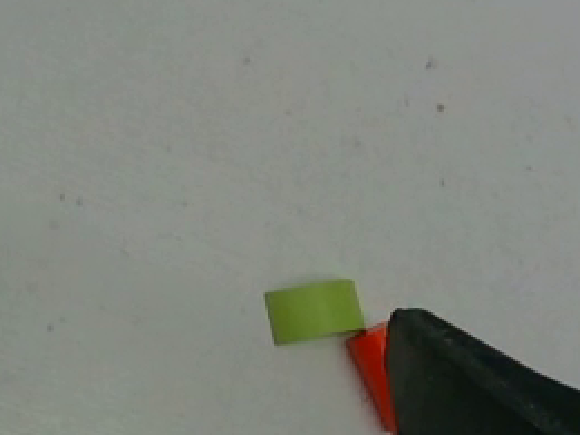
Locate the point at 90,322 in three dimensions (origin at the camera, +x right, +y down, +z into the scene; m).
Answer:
(-0.085, 0.045, 0.362)

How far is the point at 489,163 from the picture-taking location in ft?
1.729

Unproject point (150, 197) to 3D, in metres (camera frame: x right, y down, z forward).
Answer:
(-0.065, -0.009, 0.396)

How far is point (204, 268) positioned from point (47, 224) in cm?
7.6

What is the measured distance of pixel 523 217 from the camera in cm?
52.9

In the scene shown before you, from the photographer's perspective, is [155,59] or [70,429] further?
[155,59]

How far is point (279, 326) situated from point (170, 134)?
10.4 cm

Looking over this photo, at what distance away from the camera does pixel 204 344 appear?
38.9 centimetres

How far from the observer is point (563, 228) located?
21.43 inches

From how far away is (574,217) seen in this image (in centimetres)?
55.3

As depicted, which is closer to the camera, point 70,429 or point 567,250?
point 70,429

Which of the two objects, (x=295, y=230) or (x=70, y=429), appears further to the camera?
(x=295, y=230)

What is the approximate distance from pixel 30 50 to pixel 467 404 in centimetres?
31.8

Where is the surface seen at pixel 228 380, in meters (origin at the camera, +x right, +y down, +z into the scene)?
(-0.028, 0.073, 0.391)

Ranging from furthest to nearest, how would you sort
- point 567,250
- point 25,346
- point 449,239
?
point 567,250
point 449,239
point 25,346

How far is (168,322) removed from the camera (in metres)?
0.383

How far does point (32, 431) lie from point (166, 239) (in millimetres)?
106

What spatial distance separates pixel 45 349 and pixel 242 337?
0.094 meters

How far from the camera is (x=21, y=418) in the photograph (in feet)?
1.096

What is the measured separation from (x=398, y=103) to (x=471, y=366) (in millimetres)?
395

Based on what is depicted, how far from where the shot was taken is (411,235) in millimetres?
477

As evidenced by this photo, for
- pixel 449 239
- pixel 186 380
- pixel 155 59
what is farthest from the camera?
pixel 449 239

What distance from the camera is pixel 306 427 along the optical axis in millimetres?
407
